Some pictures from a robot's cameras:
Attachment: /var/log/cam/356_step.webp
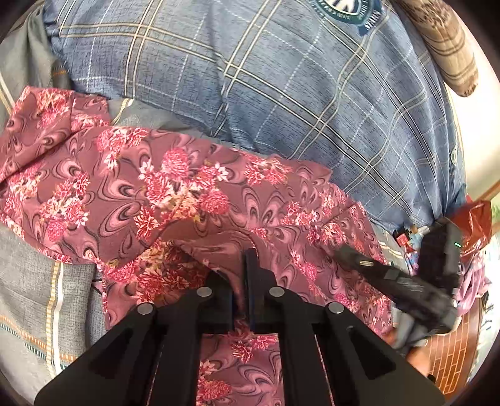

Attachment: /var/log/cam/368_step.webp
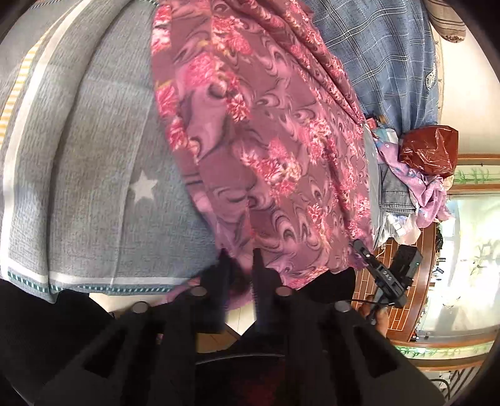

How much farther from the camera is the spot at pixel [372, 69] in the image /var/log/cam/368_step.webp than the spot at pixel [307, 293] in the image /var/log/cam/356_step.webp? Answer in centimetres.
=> 18.3
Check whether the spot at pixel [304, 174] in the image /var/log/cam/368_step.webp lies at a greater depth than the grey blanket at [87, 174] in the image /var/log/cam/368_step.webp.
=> Yes.
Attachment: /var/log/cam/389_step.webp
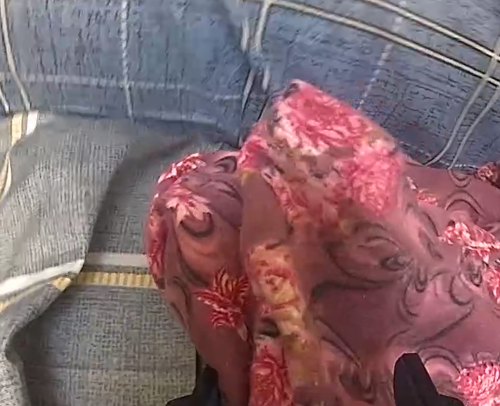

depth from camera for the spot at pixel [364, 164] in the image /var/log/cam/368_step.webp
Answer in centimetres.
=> 33.3
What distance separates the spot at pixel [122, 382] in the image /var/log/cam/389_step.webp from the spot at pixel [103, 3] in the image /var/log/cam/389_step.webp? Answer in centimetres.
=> 16.3
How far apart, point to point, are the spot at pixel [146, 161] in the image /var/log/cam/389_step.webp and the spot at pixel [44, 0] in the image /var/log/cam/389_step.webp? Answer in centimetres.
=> 10.1
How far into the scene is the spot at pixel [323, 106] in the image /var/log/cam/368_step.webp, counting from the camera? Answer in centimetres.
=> 20.1
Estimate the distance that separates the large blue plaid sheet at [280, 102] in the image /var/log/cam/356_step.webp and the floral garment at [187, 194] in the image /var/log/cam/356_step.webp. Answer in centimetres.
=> 18.6
